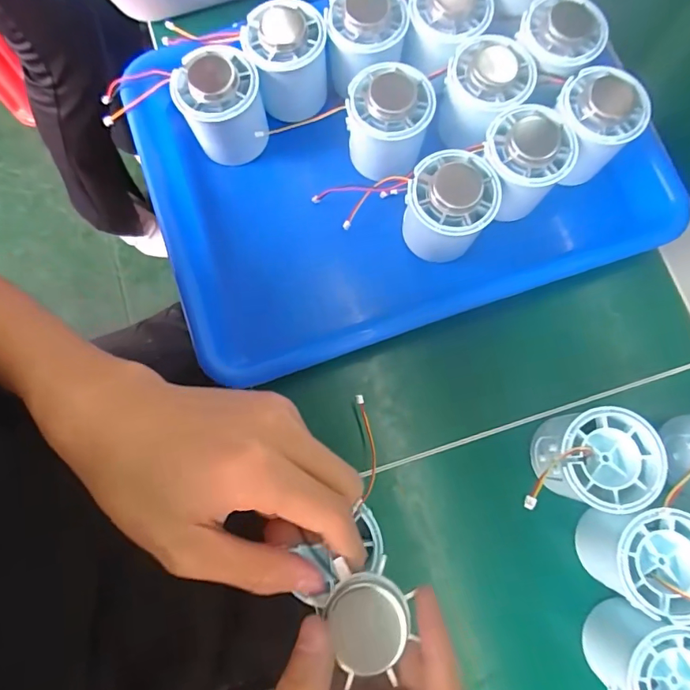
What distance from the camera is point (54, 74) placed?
648mm

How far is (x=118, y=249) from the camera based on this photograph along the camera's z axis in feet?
3.722

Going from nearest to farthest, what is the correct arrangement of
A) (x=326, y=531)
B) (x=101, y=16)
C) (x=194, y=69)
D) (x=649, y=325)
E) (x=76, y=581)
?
1. (x=326, y=531)
2. (x=76, y=581)
3. (x=194, y=69)
4. (x=649, y=325)
5. (x=101, y=16)

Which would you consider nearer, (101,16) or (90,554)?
(90,554)

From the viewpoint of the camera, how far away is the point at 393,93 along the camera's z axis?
0.289 meters

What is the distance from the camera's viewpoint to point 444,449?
0.303 m

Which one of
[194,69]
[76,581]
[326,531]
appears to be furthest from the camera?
[194,69]

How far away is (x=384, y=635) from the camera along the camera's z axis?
169 millimetres

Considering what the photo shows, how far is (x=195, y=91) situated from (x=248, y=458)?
0.795ft

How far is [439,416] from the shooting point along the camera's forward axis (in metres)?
0.312

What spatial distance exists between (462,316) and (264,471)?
22.4cm

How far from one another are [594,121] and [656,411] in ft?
0.628

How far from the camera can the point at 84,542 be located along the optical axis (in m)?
0.265

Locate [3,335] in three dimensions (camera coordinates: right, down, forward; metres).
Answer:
(-0.165, -0.005, 0.223)

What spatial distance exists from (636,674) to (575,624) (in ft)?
0.196

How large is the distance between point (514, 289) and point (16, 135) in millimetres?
1376

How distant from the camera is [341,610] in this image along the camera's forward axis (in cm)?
17.3

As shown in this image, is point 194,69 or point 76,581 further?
point 194,69

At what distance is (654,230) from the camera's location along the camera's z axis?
0.991ft

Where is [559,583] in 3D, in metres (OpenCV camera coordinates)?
(0.138, 0.153, 0.296)

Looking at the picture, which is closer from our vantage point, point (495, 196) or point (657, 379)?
point (495, 196)

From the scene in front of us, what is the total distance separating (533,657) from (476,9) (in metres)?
0.419

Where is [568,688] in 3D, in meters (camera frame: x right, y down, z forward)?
(0.138, 0.212, 0.284)
